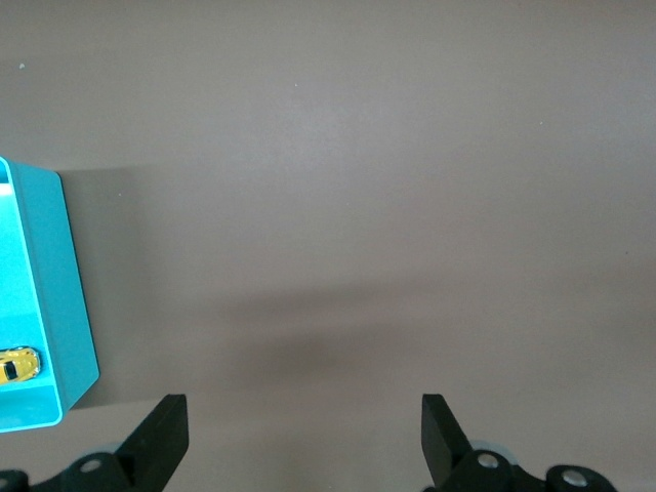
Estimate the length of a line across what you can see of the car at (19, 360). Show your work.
Physical size ≈ 4.5 cm
Edges: (19, 347), (19, 381)
Size in the image = 381 − 347 = 34 px
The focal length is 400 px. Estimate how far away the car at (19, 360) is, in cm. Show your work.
Depth = focal length × physical size / size in the image = 400 × 4.5 / 34 = 52.9 cm
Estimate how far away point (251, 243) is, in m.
0.557
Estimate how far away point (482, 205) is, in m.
0.561
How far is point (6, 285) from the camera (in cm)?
55.3
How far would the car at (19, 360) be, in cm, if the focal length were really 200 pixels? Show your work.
Depth = focal length × physical size / size in the image = 200 × 4.5 / 34 = 26.5 cm
